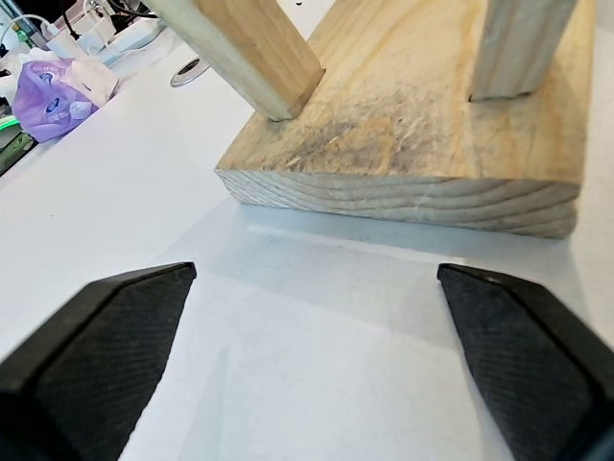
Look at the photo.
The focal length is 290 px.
Prompt: am i right that point (x=59, y=157) is further from camera than point (x=186, y=248)
True or false?
Response: True

Prompt: From where this photo was taken, how far away is point (x=434, y=127)? Report lengths in centimeters. Digits only.
Response: 10.0

Prompt: Point (x=496, y=198) is how far from the camera? Report lengths in centimeters. Digits only.
Response: 8.6

Prompt: Point (x=496, y=205) is how far from the camera? Report lengths in centimeters. Digits only.
Response: 8.8

Prompt: distance from camera to point (x=461, y=147)? Report lengths in centimeters. Digits only.
Response: 9.0

Prompt: Tell me the distance between point (x=434, y=127) and point (x=59, y=157). Report lengths in centimeters. Digits only.
Response: 42.7

Prompt: What is the depth value of point (x=429, y=189)? Report lengths in centimeters. Digits only.
Response: 9.4

